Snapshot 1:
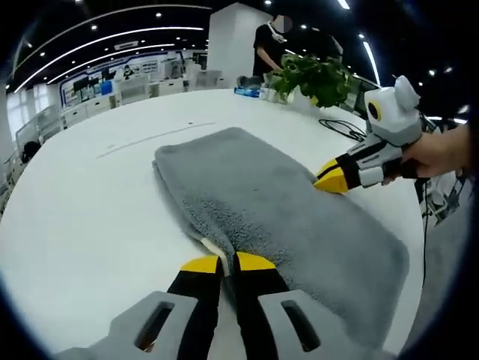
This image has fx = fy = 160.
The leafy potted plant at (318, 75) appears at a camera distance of 45.1 cm.
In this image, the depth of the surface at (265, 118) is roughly 44.1 cm.
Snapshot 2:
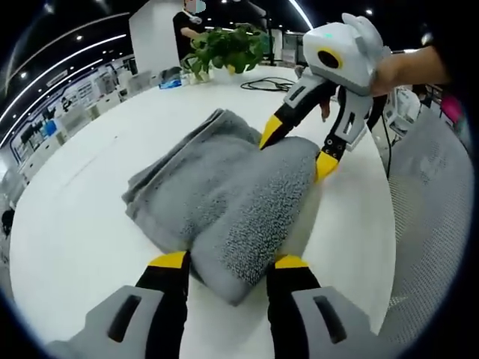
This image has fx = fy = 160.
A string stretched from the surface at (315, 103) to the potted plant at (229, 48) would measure 52.2 cm.
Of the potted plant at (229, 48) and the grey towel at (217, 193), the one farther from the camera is the potted plant.
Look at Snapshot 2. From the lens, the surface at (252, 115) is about 32.9 cm away.
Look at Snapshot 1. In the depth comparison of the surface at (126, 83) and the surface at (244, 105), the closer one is the surface at (244, 105).
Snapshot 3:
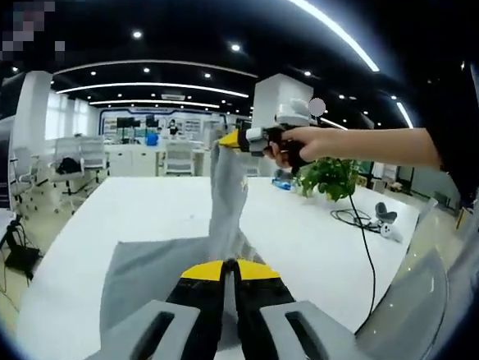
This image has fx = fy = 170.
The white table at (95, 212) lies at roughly 49.3 cm from the camera.
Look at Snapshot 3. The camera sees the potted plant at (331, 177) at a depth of 83.2 cm.
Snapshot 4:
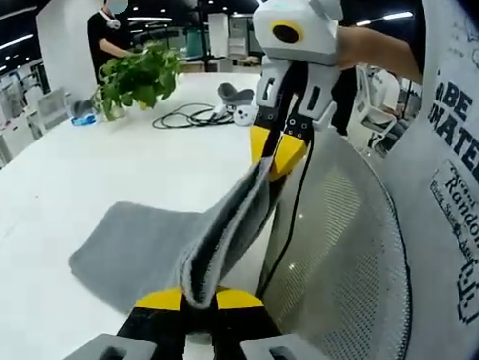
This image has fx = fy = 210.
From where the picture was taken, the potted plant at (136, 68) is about 59.2 cm away.
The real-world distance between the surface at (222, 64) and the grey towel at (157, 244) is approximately 328.3 cm.
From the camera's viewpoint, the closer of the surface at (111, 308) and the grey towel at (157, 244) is the surface at (111, 308).
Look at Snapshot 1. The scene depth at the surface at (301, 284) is 9.7 cm.
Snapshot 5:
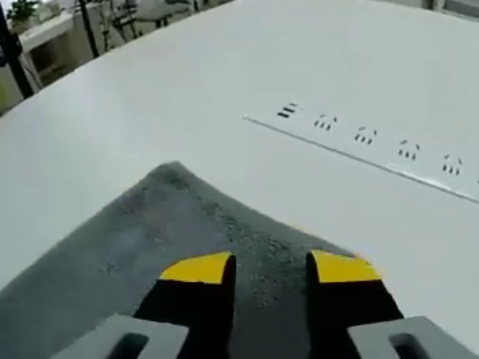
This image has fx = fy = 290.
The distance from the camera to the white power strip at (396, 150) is 21.7 cm.
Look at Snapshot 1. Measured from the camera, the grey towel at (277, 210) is 15.1 cm away.
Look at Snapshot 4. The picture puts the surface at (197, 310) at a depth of 8.2 cm.
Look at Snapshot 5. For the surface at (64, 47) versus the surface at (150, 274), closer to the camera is the surface at (150, 274).
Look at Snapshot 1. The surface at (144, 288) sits 9.2 cm from the camera.
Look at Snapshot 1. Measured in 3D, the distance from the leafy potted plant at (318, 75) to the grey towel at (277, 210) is 60.8 cm.
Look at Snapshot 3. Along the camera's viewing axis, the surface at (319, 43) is 203.5 cm out.
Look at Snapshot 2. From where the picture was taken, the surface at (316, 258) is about 12.0 cm away.
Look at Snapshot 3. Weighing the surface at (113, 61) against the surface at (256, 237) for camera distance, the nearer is the surface at (256, 237).
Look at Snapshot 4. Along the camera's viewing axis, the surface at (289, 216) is 34.4 cm out.
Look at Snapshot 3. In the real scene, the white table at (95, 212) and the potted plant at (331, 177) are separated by 110.1 cm, point to point.
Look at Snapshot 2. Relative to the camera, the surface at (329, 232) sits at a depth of 13.5 cm.
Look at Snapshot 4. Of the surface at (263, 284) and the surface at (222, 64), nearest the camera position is the surface at (263, 284).
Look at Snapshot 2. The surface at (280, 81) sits 62.7 cm from the camera.
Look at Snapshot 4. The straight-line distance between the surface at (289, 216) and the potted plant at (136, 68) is 68.2 cm.
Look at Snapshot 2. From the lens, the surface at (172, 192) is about 15.0 cm away.
